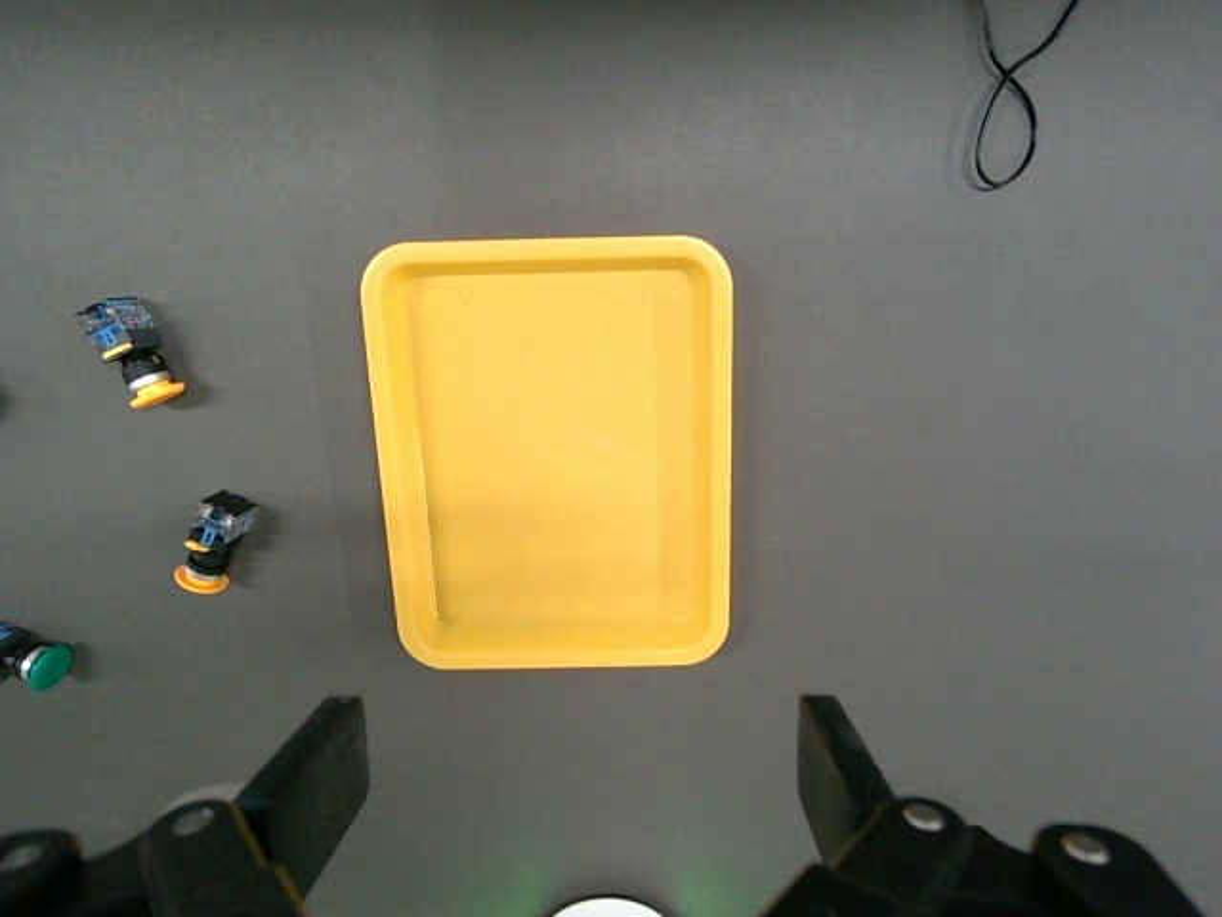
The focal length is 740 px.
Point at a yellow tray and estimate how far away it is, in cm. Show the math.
Location: (556, 449)
Edge pixels: (546, 240), (552, 668)
Size in the image = √((552 − 546)² + (668 − 240)²) = 428 px
Physical size ≈ 33.5 cm
Depth = focal length × physical size ÷ size in the image = 740 × 33.5 ÷ 428 = 57.9 cm
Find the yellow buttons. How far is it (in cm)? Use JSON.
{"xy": [130, 356], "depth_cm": 54.3}
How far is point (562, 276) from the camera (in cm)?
54.9
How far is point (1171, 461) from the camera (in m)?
0.575
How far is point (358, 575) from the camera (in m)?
0.612
